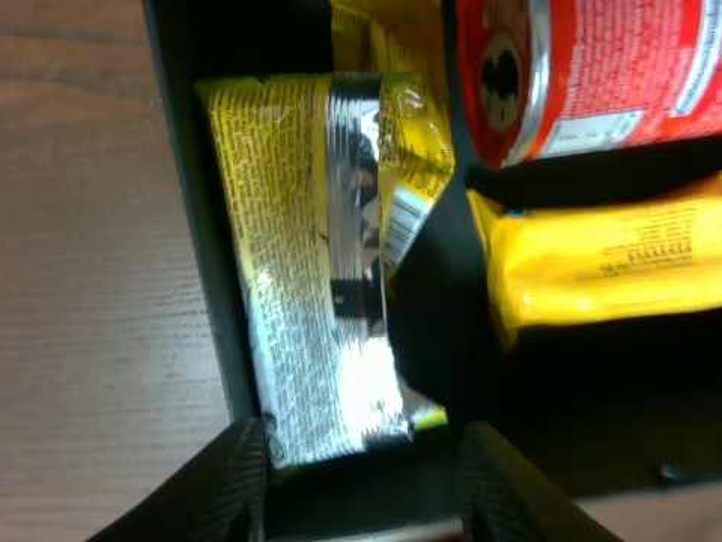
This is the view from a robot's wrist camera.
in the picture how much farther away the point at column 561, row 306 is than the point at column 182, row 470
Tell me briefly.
102 mm behind.
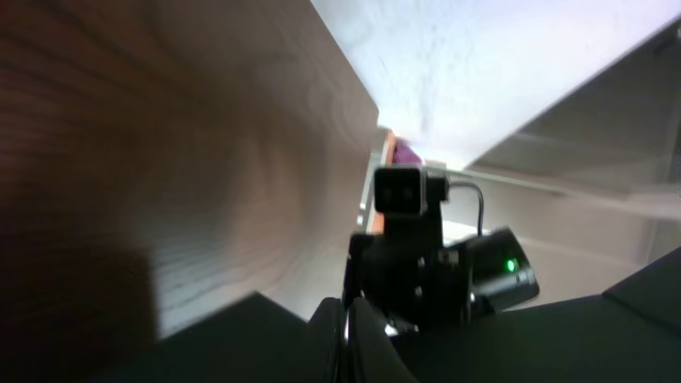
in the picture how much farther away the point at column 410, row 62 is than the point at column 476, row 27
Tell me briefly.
146 mm behind.
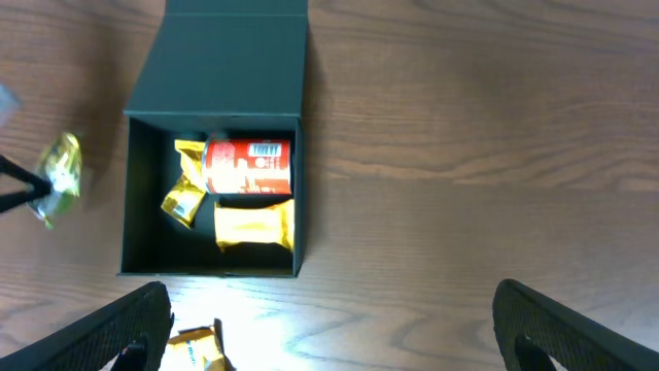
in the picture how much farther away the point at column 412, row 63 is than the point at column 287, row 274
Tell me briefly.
92 mm behind.
